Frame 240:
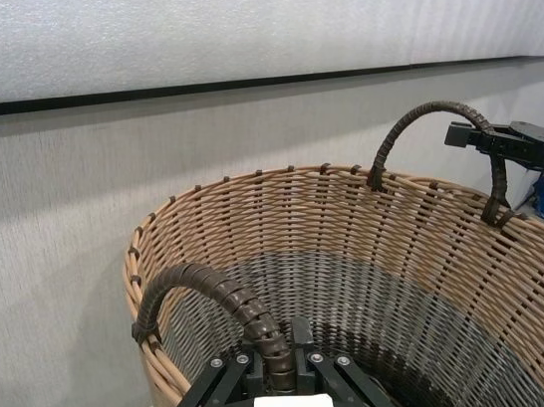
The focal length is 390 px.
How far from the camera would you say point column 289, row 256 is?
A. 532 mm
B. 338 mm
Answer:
A.
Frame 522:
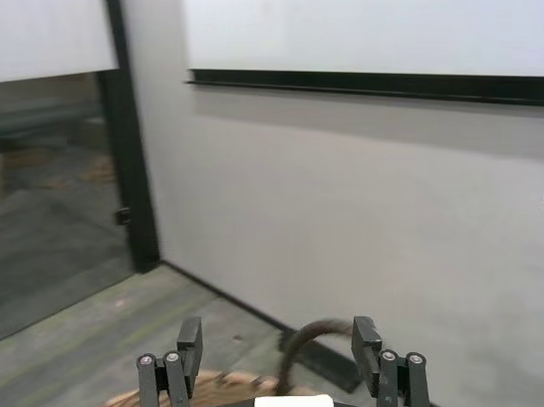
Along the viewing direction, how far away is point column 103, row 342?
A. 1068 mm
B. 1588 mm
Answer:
B.
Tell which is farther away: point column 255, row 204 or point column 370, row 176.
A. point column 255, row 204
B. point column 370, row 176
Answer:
A.
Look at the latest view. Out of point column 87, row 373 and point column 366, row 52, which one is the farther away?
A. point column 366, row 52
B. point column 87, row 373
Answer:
B.
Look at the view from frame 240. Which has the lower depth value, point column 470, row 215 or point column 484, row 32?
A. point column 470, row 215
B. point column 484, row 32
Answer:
A.
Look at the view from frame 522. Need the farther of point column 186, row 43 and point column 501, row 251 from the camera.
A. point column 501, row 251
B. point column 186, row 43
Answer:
B.
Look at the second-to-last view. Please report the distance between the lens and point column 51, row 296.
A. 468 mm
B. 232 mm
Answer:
A.
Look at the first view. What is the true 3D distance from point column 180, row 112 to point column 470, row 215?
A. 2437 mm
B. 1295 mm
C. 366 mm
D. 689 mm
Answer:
C.
